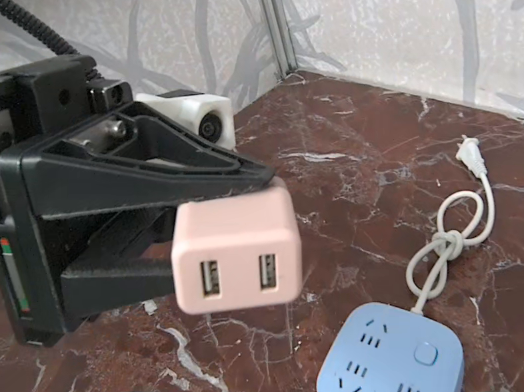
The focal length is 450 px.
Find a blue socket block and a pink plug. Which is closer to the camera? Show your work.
Blue socket block: at (389, 383), depth ≈ 33.4 cm
Pink plug: at (238, 244), depth ≈ 13.8 cm
Depths: 13.8 < 33.4
Closer to the camera: pink plug
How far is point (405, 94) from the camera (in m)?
0.712
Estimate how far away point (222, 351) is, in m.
0.426
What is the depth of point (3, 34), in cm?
60.1
